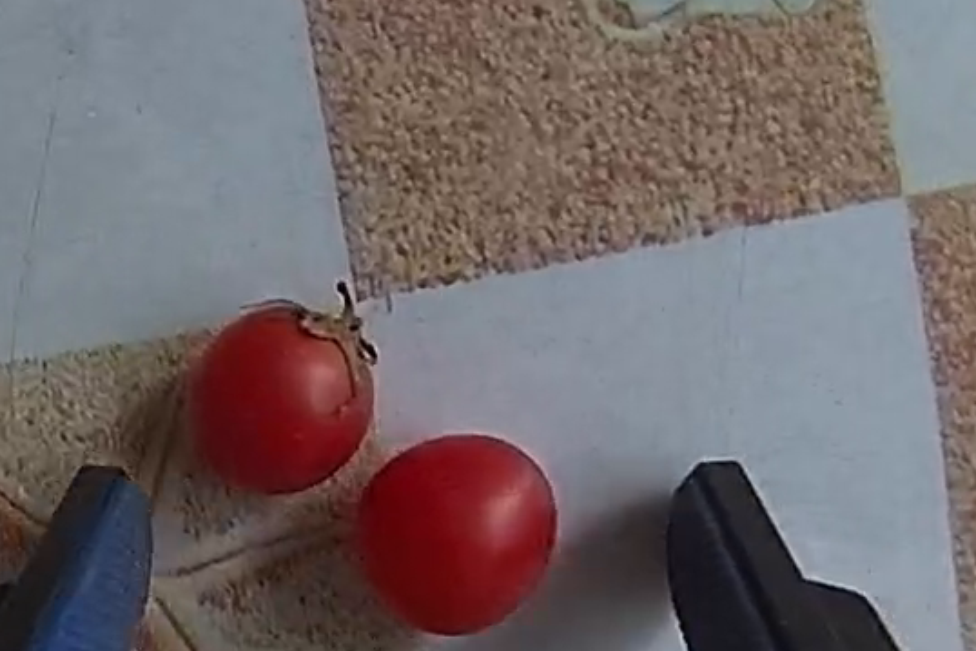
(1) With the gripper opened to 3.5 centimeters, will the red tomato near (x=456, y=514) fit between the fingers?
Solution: yes
